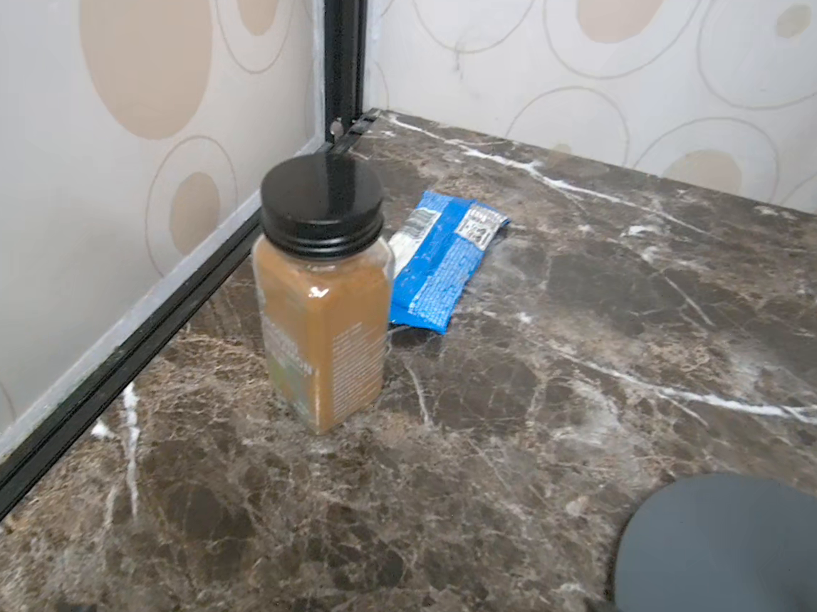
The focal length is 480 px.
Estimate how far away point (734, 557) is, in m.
0.188
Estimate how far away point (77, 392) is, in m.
0.294
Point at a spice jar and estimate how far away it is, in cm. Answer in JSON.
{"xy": [323, 318], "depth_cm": 17.1}
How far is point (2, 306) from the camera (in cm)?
24.5
